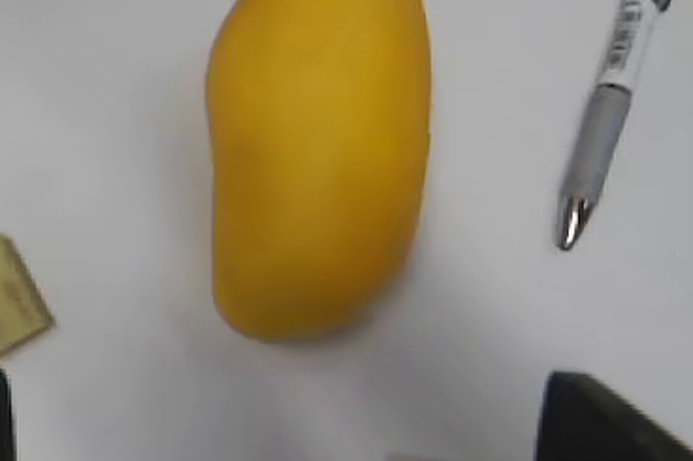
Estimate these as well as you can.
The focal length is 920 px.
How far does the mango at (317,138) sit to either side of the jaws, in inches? 0.5 in right.
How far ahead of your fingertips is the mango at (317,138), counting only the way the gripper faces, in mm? ~124 mm.
